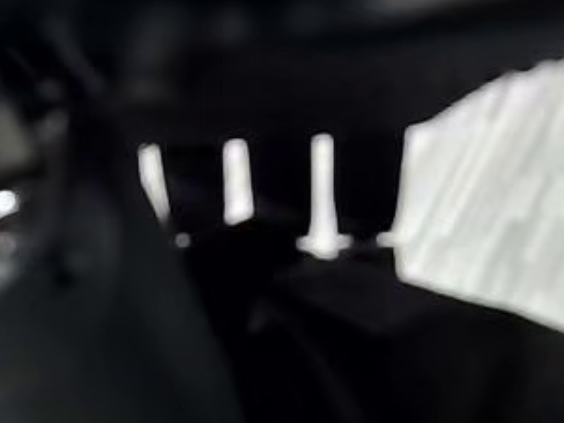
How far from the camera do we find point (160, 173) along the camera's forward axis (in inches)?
6.87

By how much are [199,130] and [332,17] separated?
0.027 m

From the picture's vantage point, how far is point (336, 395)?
0.113 meters

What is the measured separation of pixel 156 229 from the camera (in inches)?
3.12

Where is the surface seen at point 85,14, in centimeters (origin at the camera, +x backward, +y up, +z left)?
(-5.7, 2.0, 2.0)

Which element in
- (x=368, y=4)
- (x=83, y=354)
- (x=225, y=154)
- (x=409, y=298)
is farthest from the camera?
(x=225, y=154)

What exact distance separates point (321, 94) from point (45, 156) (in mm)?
34

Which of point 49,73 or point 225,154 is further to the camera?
point 225,154

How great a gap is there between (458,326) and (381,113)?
0.063 m

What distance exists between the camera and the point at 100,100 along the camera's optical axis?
6.6cm

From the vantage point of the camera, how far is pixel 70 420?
0.269 feet

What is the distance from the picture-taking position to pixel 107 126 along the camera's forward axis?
7.0 cm

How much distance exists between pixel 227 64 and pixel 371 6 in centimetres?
1.6

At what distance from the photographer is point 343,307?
0.483ft

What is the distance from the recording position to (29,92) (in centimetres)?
6.3

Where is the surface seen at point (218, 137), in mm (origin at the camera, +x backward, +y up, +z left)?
(-80, 11, 9)

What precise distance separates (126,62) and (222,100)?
12 millimetres

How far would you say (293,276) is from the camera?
0.585 ft

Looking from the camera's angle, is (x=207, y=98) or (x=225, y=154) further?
(x=225, y=154)

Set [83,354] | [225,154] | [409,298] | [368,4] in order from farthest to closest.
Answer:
[225,154], [409,298], [83,354], [368,4]

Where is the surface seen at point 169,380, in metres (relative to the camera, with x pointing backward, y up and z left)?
(-0.088, -0.027, 0.018)

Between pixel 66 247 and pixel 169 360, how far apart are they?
27mm

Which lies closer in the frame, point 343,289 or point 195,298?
point 195,298
